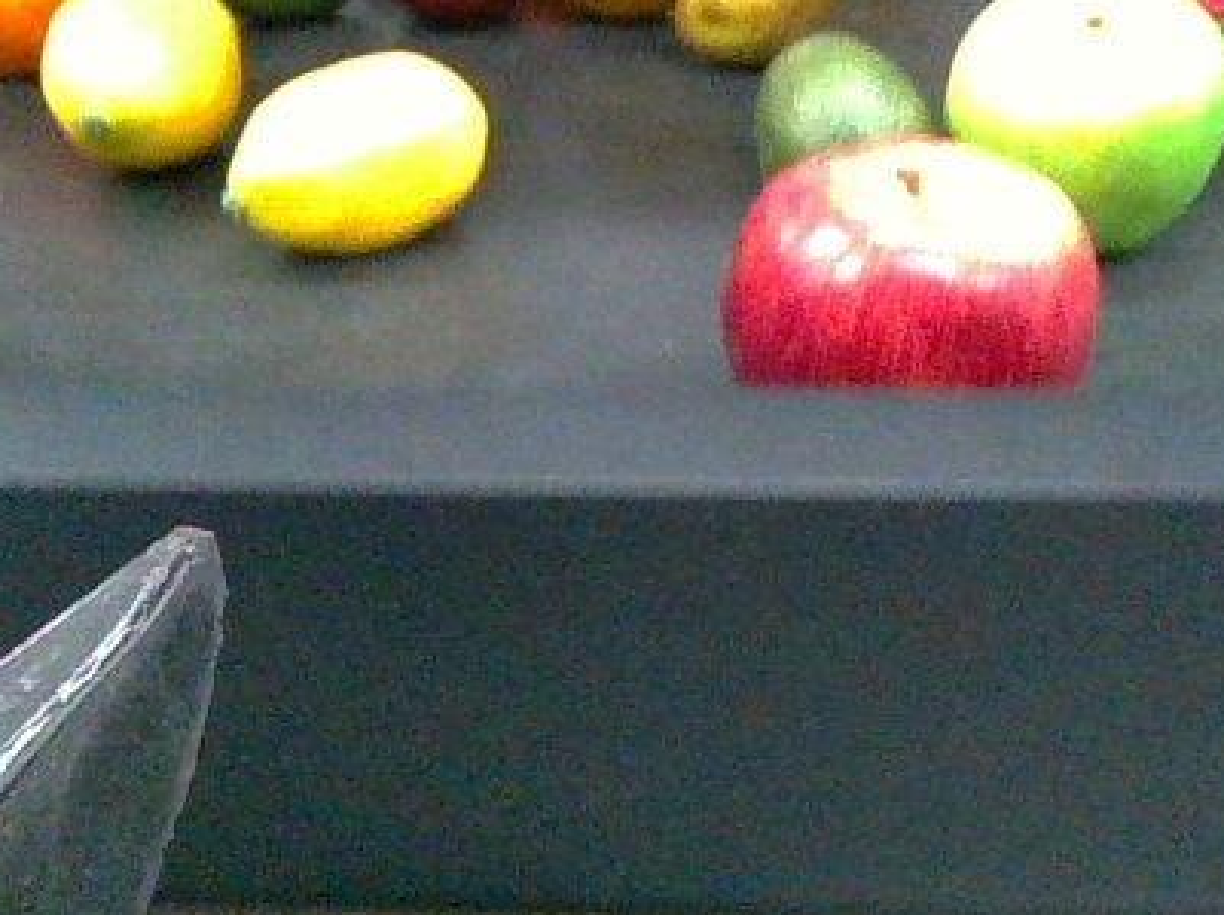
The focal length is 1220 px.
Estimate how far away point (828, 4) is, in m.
0.537
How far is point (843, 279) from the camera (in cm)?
24.5
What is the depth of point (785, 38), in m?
0.517
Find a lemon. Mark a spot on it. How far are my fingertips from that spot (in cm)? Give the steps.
Where the fingertips would meet: pixel (730, 577), depth ≈ 10.0 cm
Lemon: pixel (361, 154), depth ≈ 36.8 cm
Forward = object depth - fingertip depth = 36.8 - 10.0 = 26.8 cm
Right of the fingertips ≈ -9.1 cm
Down from the fingertips ≈ -6.8 cm
Distance = sqrt(forward^2 + right^2 + down^2) = sqrt(26.8^2 + (-9.1)^2 + (-6.8)^2) = 29.1 cm
